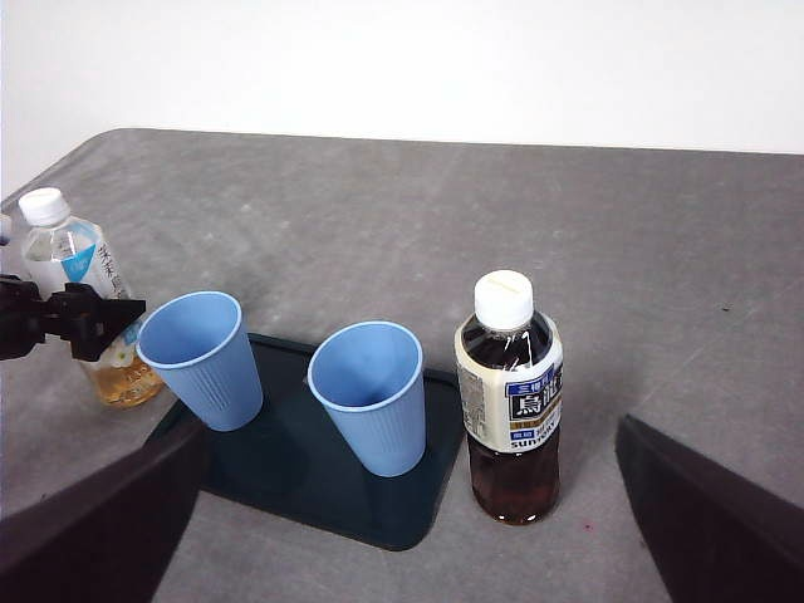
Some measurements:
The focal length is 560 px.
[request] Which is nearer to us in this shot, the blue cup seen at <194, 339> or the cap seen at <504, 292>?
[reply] The cap, it seems.
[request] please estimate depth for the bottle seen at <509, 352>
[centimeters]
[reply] Around 30.3 cm.
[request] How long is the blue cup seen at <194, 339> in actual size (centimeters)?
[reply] Probably 11.9 cm.
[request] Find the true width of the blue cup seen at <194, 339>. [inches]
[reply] Close to 3.0 in.
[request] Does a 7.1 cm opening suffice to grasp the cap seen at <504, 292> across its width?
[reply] yes
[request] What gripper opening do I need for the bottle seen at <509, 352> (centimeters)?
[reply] The bottle seen at <509, 352>: about 5.9 cm.
